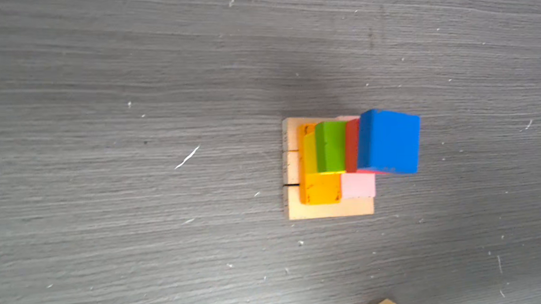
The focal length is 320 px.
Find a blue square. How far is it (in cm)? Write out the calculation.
Location: (389, 131)
Edges: (357, 139), (418, 143)
Size in pixels = √((418 − 357)² + (143 − 139)²) = 61 px
True size ≈ 3.3 cm
Depth = focal length × true size / size in pixels = 320 × 3.3 / 61 = 17.3 cm
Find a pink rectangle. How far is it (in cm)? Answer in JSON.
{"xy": [357, 183], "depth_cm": 24.6}
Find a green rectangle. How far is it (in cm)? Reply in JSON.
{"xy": [329, 131], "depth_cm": 19.5}
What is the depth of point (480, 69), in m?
0.312
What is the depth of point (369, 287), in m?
0.277
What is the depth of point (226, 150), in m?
0.254
